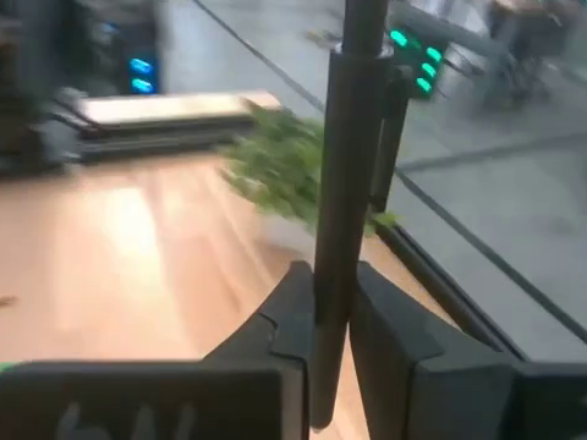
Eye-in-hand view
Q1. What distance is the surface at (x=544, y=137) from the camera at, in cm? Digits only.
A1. 295.8

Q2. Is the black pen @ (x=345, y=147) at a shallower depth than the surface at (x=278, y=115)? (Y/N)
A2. Y

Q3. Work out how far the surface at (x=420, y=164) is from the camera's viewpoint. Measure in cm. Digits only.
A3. 238.4

